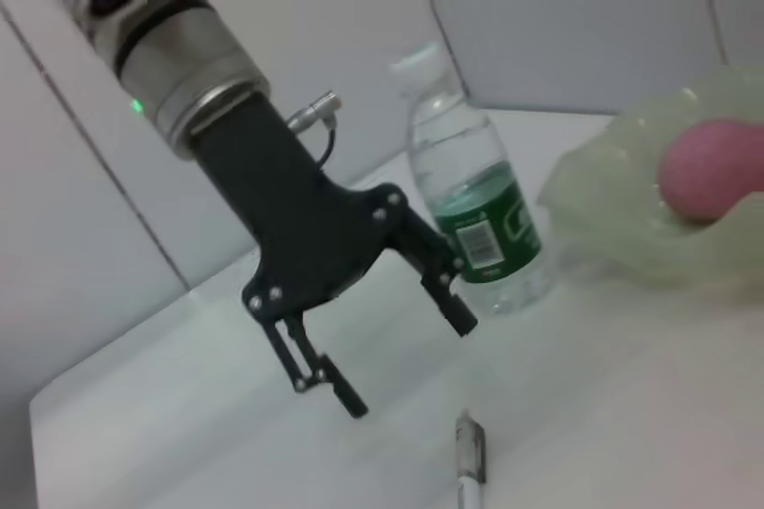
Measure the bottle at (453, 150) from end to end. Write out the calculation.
Actual span ≈ 17.5 cm
Endpoints: (414, 55), (518, 307)
Span in the image = √((518 - 414)² + (307 - 55)²) = 273 px
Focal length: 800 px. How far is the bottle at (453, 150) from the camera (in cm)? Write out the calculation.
Distance from the camera = focal length × actual span / span in the image = 800 × 17.5 / 273 = 51.3 cm
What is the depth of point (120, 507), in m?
0.575
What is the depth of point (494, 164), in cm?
49.9
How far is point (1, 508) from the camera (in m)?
0.875
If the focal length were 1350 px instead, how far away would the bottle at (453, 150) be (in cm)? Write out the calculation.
Distance from the camera = focal length × actual span / span in the image = 1350 × 17.5 / 273 = 86.5 cm
